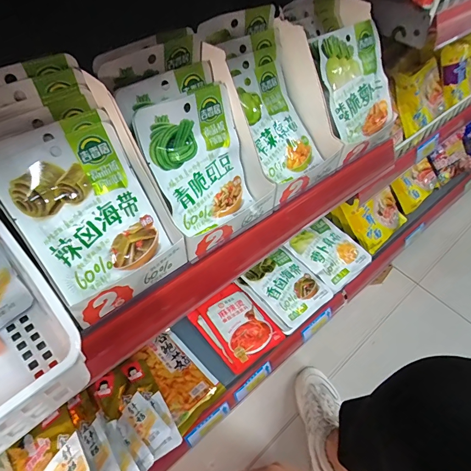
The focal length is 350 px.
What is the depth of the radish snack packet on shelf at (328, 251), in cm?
78.8
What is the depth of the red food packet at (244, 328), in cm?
69.9
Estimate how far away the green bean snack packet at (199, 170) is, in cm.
35.8
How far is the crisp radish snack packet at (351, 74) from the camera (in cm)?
42.4
